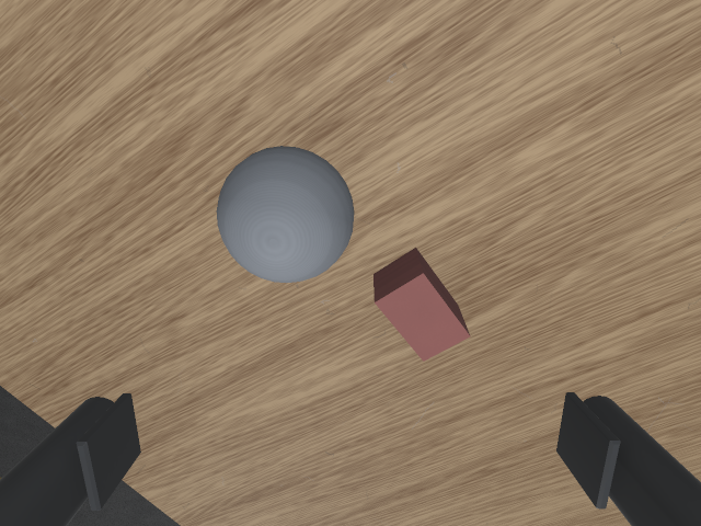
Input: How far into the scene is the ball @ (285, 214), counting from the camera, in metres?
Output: 0.139 metres
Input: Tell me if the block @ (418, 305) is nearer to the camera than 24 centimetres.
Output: yes
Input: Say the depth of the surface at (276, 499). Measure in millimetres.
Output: 298 millimetres
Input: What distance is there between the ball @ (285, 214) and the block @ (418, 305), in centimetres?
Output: 8.0 centimetres
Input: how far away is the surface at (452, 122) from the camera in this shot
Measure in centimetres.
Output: 17.5 centimetres
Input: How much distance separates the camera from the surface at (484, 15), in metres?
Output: 0.156 metres
